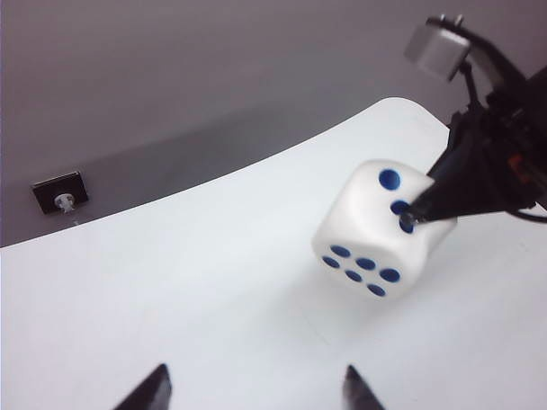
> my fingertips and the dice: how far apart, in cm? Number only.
18.9
